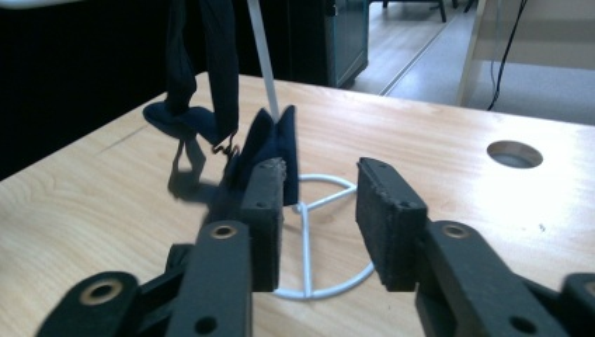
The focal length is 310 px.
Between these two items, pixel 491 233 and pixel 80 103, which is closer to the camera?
pixel 491 233

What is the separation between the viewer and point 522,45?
3.770ft

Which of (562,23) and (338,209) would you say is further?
(562,23)

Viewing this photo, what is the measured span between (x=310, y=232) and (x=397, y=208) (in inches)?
8.03

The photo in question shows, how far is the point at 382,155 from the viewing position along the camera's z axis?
13.46 inches

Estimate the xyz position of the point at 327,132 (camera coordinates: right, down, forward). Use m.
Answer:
(0.039, -0.045, 0.391)

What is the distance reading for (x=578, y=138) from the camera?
325 mm

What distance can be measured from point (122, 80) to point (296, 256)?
835mm

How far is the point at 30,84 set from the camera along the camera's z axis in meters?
0.681

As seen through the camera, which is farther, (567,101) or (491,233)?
(567,101)

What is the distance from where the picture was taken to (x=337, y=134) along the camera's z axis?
1.263 feet

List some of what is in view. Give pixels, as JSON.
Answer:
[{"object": "tie", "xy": [271, 136]}]

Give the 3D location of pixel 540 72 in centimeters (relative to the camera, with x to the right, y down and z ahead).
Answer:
(141.7, -55.6, 175.7)

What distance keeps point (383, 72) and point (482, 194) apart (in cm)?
191.5

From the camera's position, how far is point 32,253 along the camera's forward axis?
292mm

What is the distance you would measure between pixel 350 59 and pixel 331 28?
1.284 ft

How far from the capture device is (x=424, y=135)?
0.361 meters

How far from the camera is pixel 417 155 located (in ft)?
1.098
